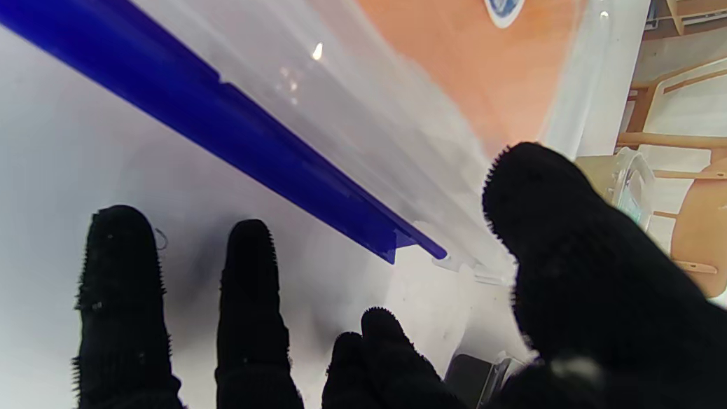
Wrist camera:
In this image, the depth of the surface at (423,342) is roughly 236 millimeters.
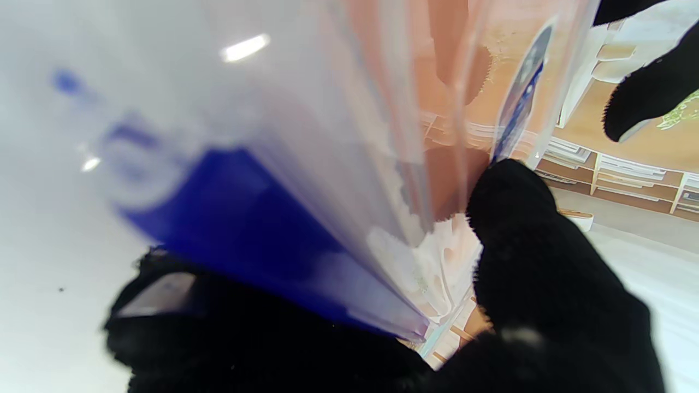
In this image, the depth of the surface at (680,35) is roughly 568 millimeters.
